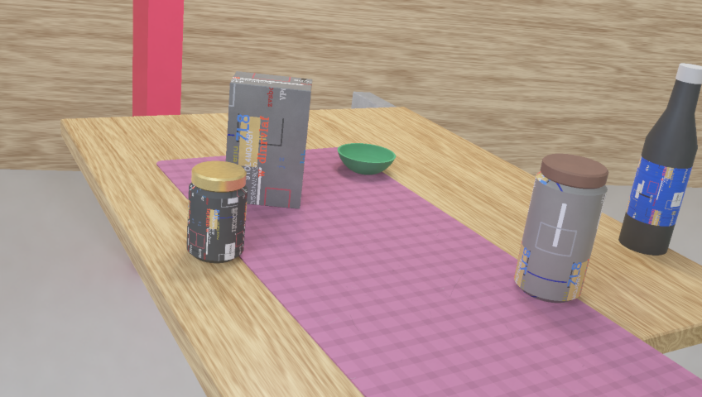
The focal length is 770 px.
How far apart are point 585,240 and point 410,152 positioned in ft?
1.59

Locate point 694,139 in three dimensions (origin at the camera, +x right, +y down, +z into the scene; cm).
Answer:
(40.6, -7.0, 90.4)

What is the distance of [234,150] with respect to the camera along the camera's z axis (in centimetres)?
92.2

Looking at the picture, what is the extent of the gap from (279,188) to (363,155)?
9.01 inches

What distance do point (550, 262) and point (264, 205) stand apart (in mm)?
360

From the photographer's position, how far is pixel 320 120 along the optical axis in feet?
4.37

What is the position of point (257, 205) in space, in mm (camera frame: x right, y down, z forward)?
(-116, 9, 949)

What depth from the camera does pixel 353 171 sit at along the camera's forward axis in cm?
109.6

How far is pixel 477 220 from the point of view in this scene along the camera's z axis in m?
0.99

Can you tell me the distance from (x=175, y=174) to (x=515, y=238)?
1.475ft

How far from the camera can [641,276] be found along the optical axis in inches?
34.96

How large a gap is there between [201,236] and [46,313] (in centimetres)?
162.0

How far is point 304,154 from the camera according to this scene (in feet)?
3.04

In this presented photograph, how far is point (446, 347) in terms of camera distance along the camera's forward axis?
0.70 metres

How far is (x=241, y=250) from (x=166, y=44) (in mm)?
1510

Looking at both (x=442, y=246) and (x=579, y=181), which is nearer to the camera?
(x=579, y=181)

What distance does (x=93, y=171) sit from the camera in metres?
1.00

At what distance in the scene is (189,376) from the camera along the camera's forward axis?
200.2 centimetres

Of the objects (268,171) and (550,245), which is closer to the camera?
(550,245)

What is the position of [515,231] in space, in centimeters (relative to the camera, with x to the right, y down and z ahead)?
(20.8, 4.2, 96.8)
